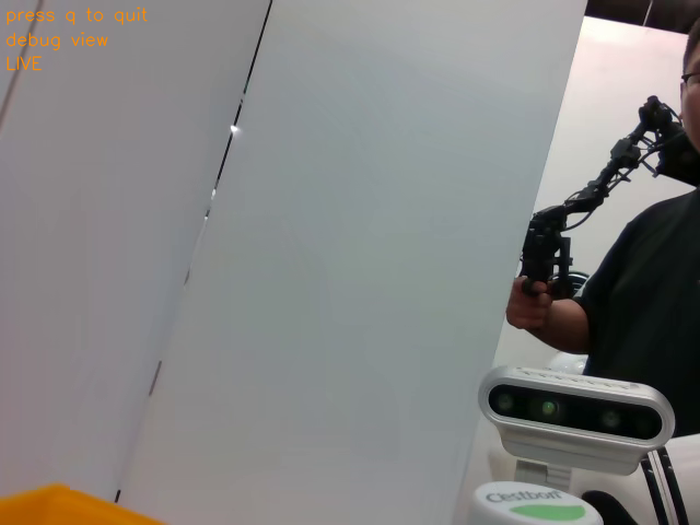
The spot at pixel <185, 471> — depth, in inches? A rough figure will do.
32 inches
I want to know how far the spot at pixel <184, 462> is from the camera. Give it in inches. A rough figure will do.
32 inches
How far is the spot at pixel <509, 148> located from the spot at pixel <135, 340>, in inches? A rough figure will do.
20 inches
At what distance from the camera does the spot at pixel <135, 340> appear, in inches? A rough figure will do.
30 inches
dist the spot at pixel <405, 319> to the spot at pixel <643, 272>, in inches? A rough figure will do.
18 inches
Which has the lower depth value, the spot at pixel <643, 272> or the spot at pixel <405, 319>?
The spot at pixel <405, 319>
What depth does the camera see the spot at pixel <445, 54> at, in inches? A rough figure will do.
34 inches
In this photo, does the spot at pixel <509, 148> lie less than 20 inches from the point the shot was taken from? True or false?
False
